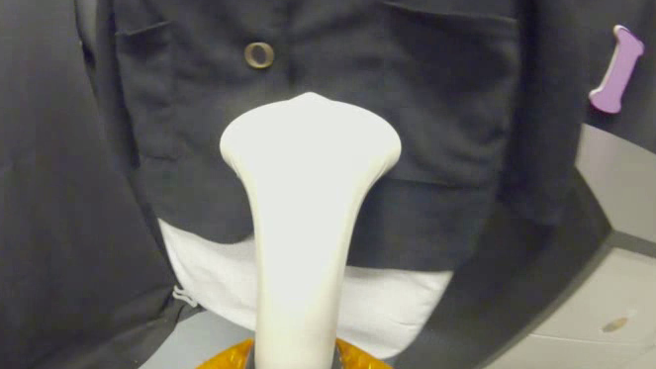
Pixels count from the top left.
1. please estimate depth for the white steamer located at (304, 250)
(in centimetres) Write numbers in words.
Thirteen centimetres.
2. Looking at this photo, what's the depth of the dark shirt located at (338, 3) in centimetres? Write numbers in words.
Nineteen centimetres.
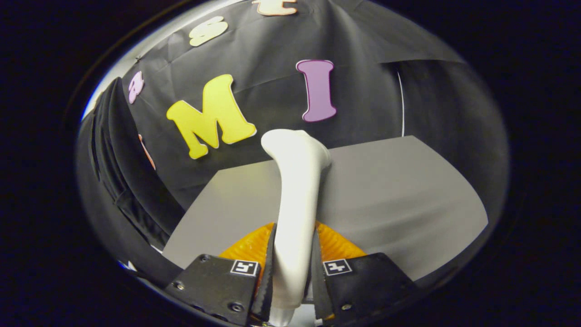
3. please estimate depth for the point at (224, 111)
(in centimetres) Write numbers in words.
Forty-seven centimetres.
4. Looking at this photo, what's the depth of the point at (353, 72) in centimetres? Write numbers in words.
Thirty-nine centimetres.
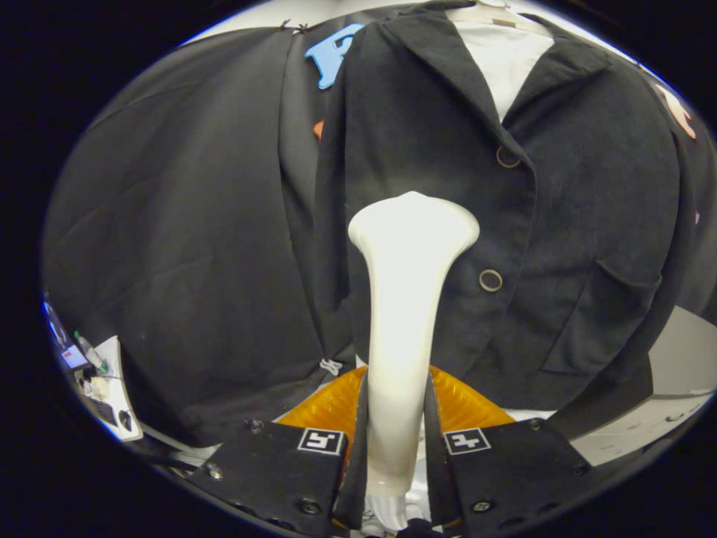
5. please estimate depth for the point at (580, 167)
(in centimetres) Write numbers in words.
Eleven centimetres.
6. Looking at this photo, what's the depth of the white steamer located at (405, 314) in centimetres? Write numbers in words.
Thirteen centimetres.
